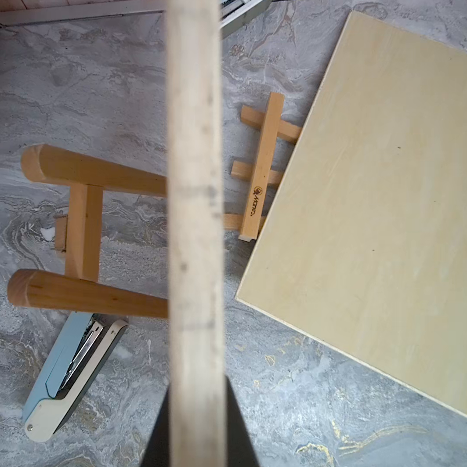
distance from camera to the stapler @ (82, 349)?
a: 21 cm b: 36 cm
-> b
distance from camera to the board @ (404, 190)?
a: 96 cm b: 59 cm c: 156 cm d: 36 cm
-> d
How distant is the board @ (404, 190) from the stapler @ (82, 349)?
a: 24 cm b: 43 cm
-> b
i wonder if the stapler @ (82, 349) is wider than 9.8 cm
a: No b: Yes
-> a
